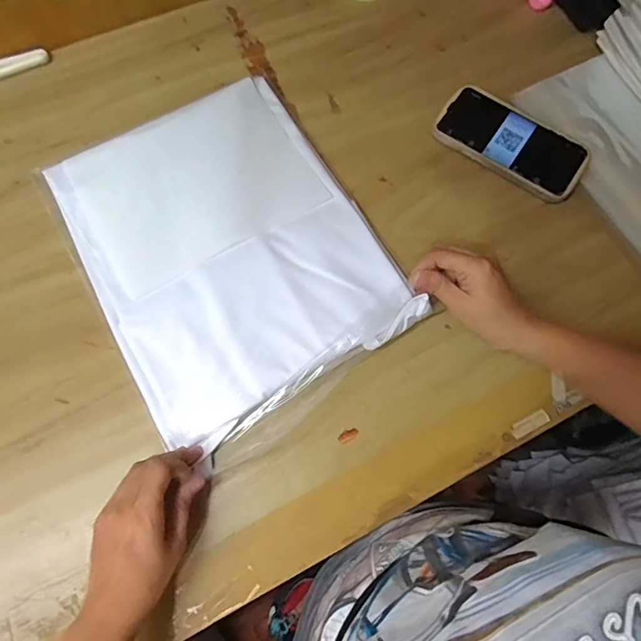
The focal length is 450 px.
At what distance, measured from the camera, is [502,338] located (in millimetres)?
372

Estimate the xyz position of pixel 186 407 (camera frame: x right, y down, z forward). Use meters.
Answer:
(-0.116, 0.075, 0.387)

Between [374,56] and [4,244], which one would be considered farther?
[374,56]

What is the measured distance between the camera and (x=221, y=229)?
1.427ft

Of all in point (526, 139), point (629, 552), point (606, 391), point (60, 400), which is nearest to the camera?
point (629, 552)

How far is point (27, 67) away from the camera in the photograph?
1.650ft

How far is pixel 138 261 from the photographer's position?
1.387ft

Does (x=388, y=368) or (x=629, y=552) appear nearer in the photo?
(x=629, y=552)

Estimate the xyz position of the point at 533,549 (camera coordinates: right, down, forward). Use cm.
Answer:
(11.8, 12.7, 24.8)

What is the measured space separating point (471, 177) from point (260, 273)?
24.8cm

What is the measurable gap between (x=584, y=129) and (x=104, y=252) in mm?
525

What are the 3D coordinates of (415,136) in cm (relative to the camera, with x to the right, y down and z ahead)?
(10.4, -20.1, 49.0)

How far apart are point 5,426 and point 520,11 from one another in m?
0.73

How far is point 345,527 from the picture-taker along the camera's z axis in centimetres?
37.2

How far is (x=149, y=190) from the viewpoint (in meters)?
0.45

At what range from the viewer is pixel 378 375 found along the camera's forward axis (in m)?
0.41

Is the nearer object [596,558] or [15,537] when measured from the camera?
[596,558]

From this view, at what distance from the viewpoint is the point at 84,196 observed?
441 millimetres

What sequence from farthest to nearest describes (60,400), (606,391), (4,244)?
(4,244) > (60,400) > (606,391)

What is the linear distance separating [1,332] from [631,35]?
0.72m

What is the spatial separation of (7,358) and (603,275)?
0.58 m

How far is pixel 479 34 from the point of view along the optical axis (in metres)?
0.54

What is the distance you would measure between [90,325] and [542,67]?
1.914 feet
